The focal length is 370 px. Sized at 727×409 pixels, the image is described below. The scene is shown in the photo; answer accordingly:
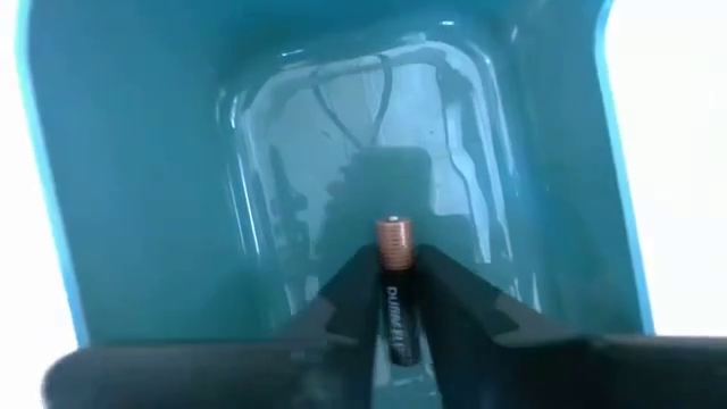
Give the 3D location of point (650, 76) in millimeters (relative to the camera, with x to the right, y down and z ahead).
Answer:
(87, -38, 110)

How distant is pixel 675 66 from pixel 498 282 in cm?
8.4

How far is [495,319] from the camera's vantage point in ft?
0.206

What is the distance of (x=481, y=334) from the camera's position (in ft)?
0.201

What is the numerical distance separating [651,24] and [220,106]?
132mm

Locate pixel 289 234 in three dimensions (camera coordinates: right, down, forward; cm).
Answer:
(-2.3, 1.0, 11.6)

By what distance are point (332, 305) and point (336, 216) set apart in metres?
0.049

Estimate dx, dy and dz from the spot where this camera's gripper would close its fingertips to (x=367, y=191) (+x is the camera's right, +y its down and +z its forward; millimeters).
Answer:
(-9, -22, 4)

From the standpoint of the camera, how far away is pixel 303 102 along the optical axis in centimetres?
11.2

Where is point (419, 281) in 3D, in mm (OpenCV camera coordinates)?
(15, 20, 96)

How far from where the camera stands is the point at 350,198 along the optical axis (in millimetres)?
114

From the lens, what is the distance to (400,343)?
9.7cm

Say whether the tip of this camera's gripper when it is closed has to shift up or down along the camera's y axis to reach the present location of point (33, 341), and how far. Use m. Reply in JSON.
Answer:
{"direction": "down", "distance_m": 0.030}

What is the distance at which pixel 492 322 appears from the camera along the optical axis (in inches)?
2.46

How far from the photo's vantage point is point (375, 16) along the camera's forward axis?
0.107 m

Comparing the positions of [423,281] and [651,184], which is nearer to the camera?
[423,281]

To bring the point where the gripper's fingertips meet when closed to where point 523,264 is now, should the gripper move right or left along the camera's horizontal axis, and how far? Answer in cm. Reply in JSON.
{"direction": "right", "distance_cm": 3.9}

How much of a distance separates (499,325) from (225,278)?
0.251 feet

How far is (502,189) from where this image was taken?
111 mm

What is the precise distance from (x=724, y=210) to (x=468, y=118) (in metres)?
0.086

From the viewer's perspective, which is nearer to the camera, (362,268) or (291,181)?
(362,268)

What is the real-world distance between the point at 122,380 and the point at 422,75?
0.101 meters

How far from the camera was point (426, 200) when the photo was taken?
11.2 cm

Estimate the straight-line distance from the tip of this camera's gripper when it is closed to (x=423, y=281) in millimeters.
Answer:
18
